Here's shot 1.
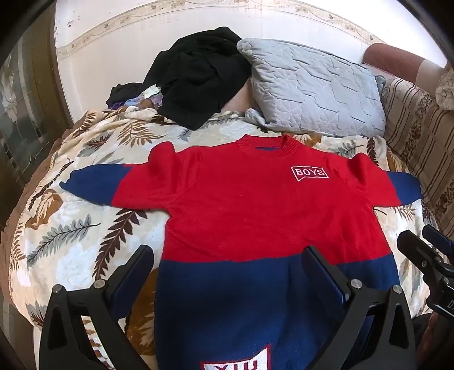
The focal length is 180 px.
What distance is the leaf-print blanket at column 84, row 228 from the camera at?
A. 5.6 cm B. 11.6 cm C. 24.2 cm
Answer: C.
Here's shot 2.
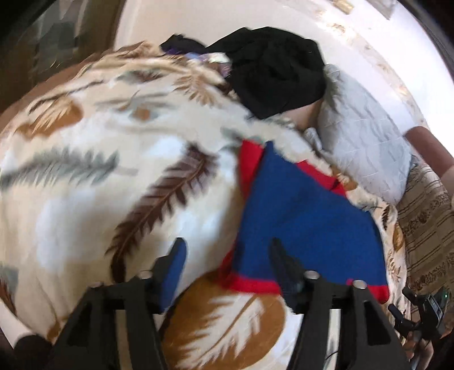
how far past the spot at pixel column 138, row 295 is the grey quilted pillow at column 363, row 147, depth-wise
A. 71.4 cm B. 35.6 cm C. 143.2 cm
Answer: B.
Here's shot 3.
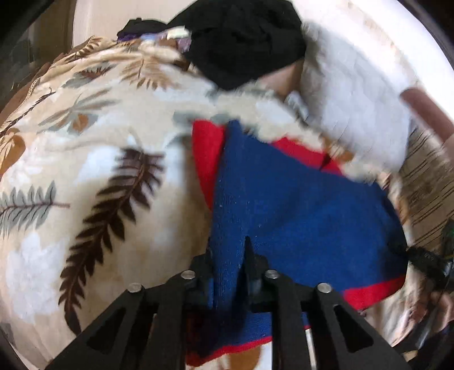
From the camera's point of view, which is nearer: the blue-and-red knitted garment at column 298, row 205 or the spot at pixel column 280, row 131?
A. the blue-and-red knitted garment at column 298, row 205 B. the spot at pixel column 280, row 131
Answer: A.
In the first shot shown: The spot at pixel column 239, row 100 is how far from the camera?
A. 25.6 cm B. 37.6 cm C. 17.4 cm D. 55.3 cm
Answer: D.
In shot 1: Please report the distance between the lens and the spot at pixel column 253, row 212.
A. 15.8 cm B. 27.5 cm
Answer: B.
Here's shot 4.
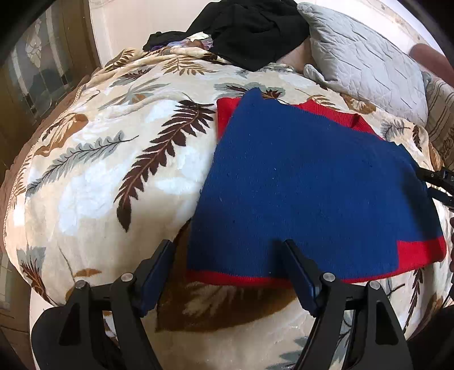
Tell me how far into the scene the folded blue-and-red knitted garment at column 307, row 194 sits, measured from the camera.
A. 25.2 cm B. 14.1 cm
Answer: B.
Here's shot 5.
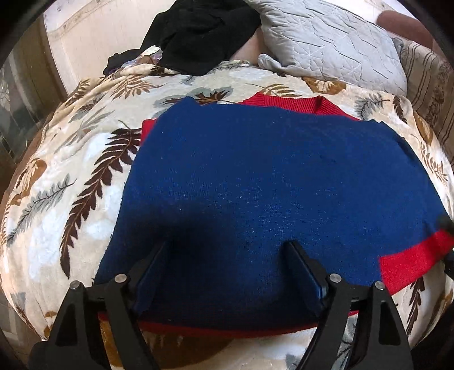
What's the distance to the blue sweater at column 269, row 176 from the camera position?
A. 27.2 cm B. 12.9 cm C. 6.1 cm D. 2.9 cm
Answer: B.
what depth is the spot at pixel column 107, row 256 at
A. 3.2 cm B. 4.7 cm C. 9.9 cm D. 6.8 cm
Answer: C.
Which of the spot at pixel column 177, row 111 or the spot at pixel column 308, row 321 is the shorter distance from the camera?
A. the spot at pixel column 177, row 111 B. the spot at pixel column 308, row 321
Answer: B.
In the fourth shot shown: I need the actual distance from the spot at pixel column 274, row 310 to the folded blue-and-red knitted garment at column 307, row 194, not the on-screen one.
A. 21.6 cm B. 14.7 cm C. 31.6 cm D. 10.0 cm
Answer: D.
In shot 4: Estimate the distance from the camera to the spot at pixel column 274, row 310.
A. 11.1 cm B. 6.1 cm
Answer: A.
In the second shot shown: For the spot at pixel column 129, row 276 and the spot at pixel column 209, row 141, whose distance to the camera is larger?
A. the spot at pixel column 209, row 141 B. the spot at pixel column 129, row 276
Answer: A.
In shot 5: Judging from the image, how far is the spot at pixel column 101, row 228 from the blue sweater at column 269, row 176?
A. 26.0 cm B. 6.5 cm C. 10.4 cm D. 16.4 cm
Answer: D.
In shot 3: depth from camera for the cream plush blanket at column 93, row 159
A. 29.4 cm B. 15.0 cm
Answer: B.
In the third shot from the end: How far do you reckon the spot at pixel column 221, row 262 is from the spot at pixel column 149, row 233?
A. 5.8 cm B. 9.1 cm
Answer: B.
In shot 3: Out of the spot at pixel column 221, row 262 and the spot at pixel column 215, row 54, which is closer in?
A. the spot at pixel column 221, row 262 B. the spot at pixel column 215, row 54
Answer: A.
